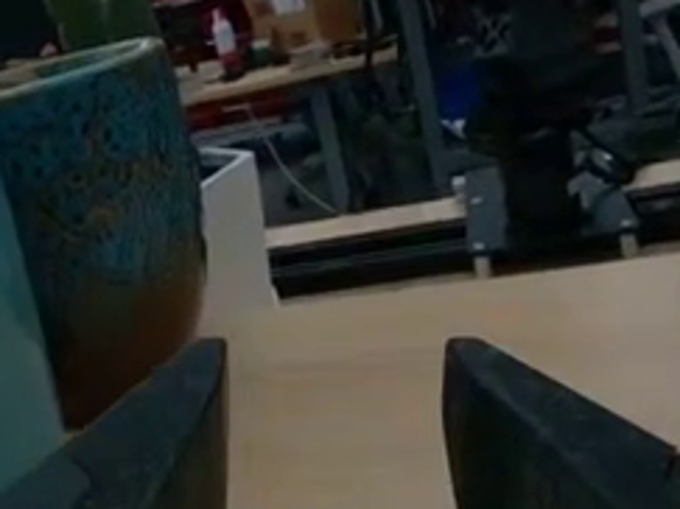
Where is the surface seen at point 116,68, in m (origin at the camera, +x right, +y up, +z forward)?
(-0.063, 0.052, 0.248)

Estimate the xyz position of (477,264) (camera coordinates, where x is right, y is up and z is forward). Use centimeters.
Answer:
(9.9, -0.7, 68.1)

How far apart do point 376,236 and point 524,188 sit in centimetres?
13.6

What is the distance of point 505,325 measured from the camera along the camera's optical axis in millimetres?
302

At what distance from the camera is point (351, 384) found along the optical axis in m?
0.283

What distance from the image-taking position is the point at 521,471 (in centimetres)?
8.5

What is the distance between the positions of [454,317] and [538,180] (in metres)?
0.392

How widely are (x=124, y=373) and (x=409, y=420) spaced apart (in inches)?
3.53

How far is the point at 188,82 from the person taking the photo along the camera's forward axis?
9.356 ft

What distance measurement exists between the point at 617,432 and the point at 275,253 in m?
0.696

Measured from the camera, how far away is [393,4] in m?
2.457

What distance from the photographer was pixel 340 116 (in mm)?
2911

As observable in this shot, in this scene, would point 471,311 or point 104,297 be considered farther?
point 471,311

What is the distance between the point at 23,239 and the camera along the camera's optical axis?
243mm

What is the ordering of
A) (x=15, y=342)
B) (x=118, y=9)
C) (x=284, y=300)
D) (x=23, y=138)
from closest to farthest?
(x=15, y=342) → (x=23, y=138) → (x=118, y=9) → (x=284, y=300)

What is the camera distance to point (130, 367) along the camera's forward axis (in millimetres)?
279

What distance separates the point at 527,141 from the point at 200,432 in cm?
62.3

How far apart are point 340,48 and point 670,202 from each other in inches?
82.47

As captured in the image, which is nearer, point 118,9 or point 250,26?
point 118,9

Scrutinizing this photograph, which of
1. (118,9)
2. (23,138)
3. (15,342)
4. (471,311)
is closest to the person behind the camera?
(15,342)

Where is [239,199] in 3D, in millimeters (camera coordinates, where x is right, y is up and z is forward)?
(-70, 37, 615)

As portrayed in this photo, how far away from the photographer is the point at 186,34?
3.035 m

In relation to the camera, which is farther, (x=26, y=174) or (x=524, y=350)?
(x=524, y=350)
